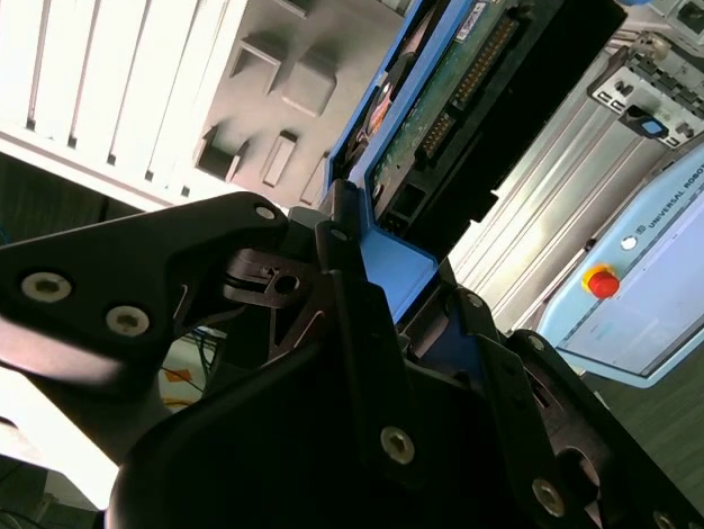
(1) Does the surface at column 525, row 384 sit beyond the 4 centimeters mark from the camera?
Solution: yes
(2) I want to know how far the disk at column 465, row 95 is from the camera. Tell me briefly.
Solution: Somewhere near 11.8 centimeters.
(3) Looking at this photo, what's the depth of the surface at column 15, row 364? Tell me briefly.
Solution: 6.5 centimeters from the camera.
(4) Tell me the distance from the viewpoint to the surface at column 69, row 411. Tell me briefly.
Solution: 6.5 centimeters.
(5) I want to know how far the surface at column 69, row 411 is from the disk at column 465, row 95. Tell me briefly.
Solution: roughly 11.1 centimeters
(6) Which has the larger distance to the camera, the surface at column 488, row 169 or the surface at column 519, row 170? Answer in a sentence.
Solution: The surface at column 519, row 170 is the farther one.
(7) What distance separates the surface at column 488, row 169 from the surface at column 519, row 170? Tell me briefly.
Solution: Estimated: 38.1 centimeters.
